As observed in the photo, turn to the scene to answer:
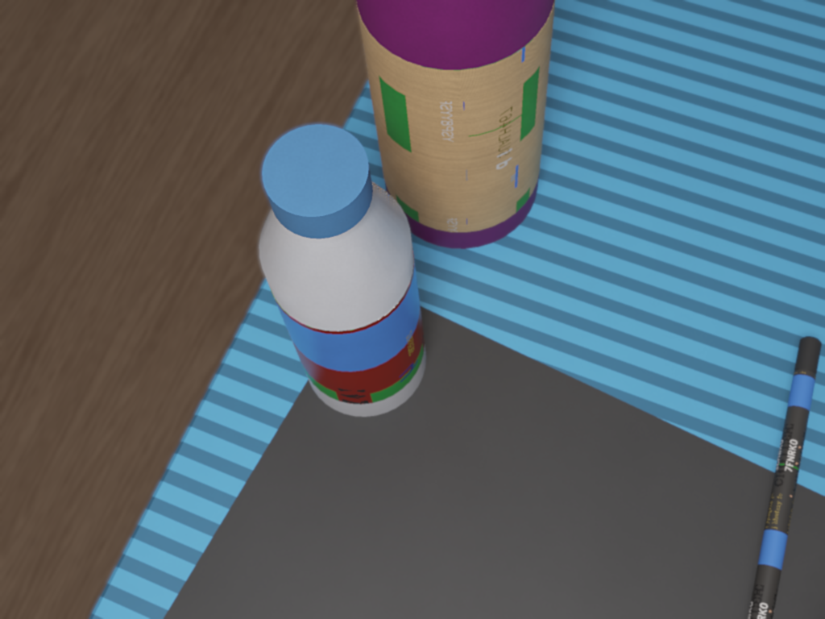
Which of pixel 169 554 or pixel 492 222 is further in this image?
pixel 492 222

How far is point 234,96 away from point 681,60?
1201 millimetres

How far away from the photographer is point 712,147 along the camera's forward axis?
469mm

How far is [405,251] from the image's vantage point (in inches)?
13.40

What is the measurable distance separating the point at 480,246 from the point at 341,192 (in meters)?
0.16

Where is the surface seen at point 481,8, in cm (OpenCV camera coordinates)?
(2.0, -8.8, 32.1)

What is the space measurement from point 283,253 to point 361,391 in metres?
0.09

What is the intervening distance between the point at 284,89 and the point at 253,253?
0.27 meters

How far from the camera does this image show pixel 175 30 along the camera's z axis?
1.66 metres

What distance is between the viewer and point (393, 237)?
333 millimetres

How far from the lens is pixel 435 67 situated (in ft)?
1.13

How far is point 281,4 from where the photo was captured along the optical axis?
5.484 feet

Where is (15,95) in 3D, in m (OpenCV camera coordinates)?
(-0.592, -0.319, 1.631)

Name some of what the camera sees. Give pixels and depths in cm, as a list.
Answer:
- bottle (342,272): 32.5 cm

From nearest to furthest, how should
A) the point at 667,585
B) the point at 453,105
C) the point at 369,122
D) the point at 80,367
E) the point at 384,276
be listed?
the point at 384,276, the point at 453,105, the point at 667,585, the point at 369,122, the point at 80,367

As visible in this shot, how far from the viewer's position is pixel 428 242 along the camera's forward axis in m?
0.46

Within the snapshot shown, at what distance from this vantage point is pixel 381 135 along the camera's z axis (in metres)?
0.41

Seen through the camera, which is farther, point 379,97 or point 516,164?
point 516,164
